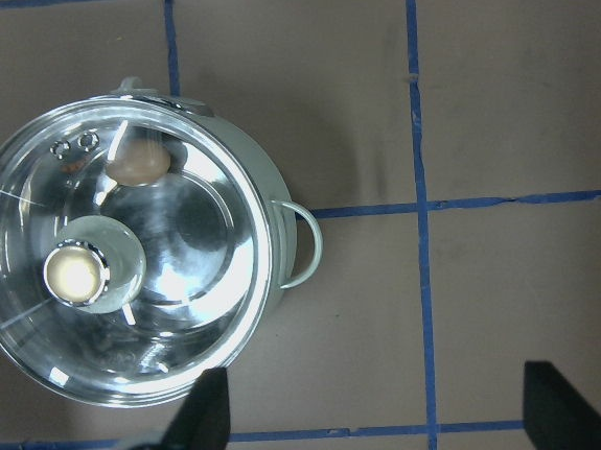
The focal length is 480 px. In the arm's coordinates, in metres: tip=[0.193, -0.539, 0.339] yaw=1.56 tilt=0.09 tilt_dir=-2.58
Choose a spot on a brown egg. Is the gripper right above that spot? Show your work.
Brown egg: pixel (140, 163)
Spot straight below the gripper: (365, 248)
Error right in the image ≈ -0.200 m
Error up in the image ≈ 0.089 m
Image right, in the arm's axes = (cos(yaw), sin(yaw)) = (cos(1.56), sin(1.56)) = (0.011, 1.000)
Image up, in the arm's axes = (-sin(yaw), cos(yaw)) = (-1.000, 0.011)
Move = error right · image right + error up · image up = -0.200 · (0.011, 1.000) + 0.089 · (-1.000, 0.011) = (-0.091, -0.199) m
Goal = tip + move = (0.193, -0.539) + (-0.091, -0.199) = (0.102, -0.738) m
Distance to move = √((-0.091)² + (-0.199)²) = 0.219 m
Lined up (within 0.02 m)? 0.219 ≥ 0.02, so no
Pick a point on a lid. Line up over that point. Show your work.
Lid: pixel (115, 322)
Spot straight below the gripper: (365, 248)
Error right in the image ≈ -0.229 m
Error up in the image ≈ -0.055 m
Image right, in the arm's axes = (cos(yaw), sin(yaw)) = (cos(1.56), sin(1.56)) = (0.011, 1.000)
Image up, in the arm's axes = (-sin(yaw), cos(yaw)) = (-1.000, 0.011)
Move = error right · image right + error up · image up = -0.229 · (0.011, 1.000) + (-0.055) · (-1.000, 0.011) = (0.052, -0.230) m
Goal = tip + move = (0.193, -0.539) + (0.052, -0.230) = (0.245, -0.769) m
Distance to move = √(0.052² + (-0.230)²) = 0.236 m
Lined up before moving (within 0.02 m)? 0.236 ≥ 0.02, so no
